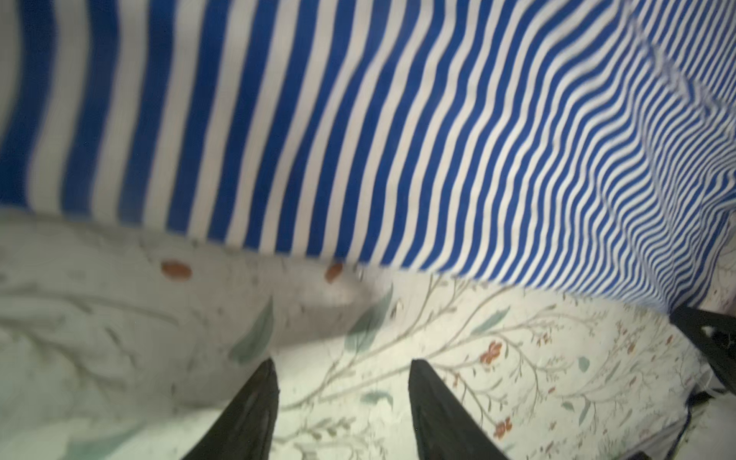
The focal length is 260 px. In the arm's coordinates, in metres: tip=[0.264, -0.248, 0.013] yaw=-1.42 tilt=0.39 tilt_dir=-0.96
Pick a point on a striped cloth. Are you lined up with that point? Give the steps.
Striped cloth: pixel (502, 141)
Where the gripper would land: (337, 356)
Error right in the image ≈ 0.071 m
Error up in the image ≈ 0.077 m
Image right, in the arm's axes = (cos(yaw), sin(yaw)) = (cos(-1.42), sin(-1.42)) = (0.150, -0.989)
Image up, in the arm's axes = (-sin(yaw), cos(yaw)) = (0.989, 0.150)
Move = error right × image right + error up × image up = 0.071 × (0.150, -0.989) + 0.077 × (0.989, 0.150) = (0.087, -0.059) m
Goal = tip + move = (0.264, -0.248) + (0.087, -0.059) = (0.351, -0.307) m
Length of the move = √(0.087² + (-0.059)²) = 0.105 m
Lined up (within 0.02 m)? 0.105 ≥ 0.02, so no
